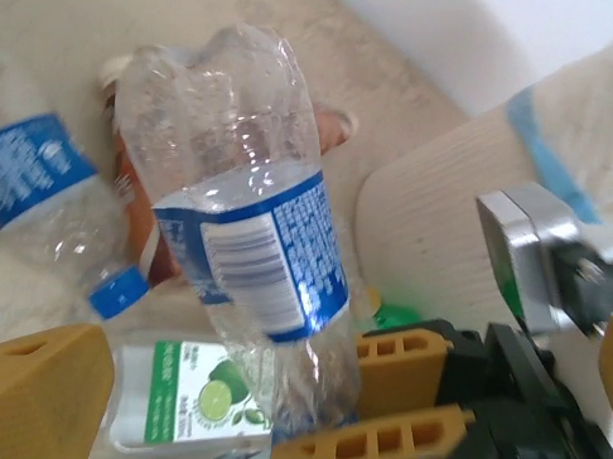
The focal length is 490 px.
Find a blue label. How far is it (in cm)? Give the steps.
Position in the image: (14, 169)
Endpoints: (0, 129), (41, 200)
Apparent span = √((41 − 0)² + (200 − 129)²) = 82 px
True span ≈ 4.0 cm
Distance from the camera = focal length × true span ÷ apparent span = 490 × 4.0 ÷ 82 = 23.9 cm
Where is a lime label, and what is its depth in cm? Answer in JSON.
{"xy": [202, 400], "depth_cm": 28.6}
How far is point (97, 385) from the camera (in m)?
0.091
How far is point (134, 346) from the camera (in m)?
0.272
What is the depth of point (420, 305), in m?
0.470
